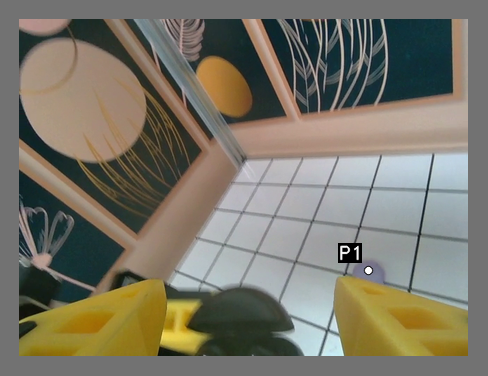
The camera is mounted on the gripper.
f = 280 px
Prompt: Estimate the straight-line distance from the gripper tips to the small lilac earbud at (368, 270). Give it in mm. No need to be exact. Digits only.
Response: 422

